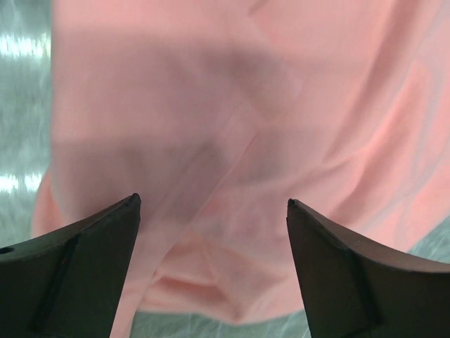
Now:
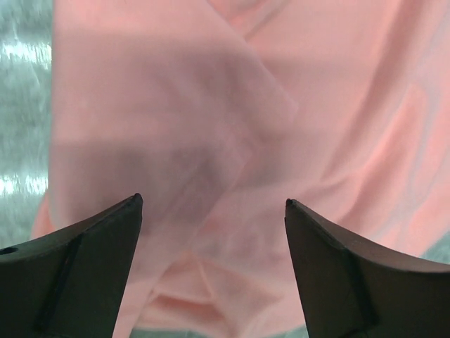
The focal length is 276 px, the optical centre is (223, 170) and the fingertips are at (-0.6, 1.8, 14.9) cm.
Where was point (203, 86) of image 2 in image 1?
[206, 75]
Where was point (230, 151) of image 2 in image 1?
[232, 138]
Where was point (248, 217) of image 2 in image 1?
[251, 198]
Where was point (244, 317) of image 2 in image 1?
[248, 298]
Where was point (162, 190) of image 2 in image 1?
[162, 181]
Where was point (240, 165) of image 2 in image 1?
[242, 148]
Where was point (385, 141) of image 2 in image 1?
[388, 121]
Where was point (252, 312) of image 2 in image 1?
[256, 293]
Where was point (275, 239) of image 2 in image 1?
[278, 221]
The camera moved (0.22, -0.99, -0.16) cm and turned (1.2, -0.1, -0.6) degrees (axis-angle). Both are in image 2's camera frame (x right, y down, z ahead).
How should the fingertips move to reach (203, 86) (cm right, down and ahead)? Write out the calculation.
Match in image 1: (206, 75)
Lens distortion: small
Corrected for the turn = (206, 75) rotated by (-1.2, 0.1, 0.6) degrees = (208, 81)
Disparity in x = 208 - 203 = 5 px, too small to triangulate
Depth ~ 16.6 cm
Right of the camera = (x - centre x) * depth / focal length = (203 - 223) * 16.6 / 276 = -1.2 cm
Down from the camera = (y - centre y) * depth / focal length = (86 - 170) * 16.6 / 276 = -5.1 cm
Offset = (right, down, depth) - fingertips = (-1.2, -5.1, 16.6) - (-0.6, 1.8, 14.9) = (-0.6, -6.9, 1.7) cm
If I closed now, would that point be between the fingertips? no
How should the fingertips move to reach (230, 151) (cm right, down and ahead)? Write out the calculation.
Match in image 1: (232, 138)
Lens distortion: small
Corrected for the turn = (232, 138) rotated by (-1.2, 0.1, 0.6) degrees = (233, 144)
Disparity in y = 144 - 151 = -7 px, too small to triangulate
Depth ~ 18.4 cm
Right of the camera = (x - centre x) * depth / focal length = (230 - 223) * 18.4 / 276 = 0.5 cm
Down from the camera = (y - centre y) * depth / focal length = (151 - 170) * 18.4 / 276 = -1.3 cm
Offset = (right, down, depth) - fingertips = (0.5, -1.3, 18.4) - (-0.6, 1.8, 14.9) = (1.1, -3.1, 3.5) cm
If I closed now, would that point be between the fingertips? no
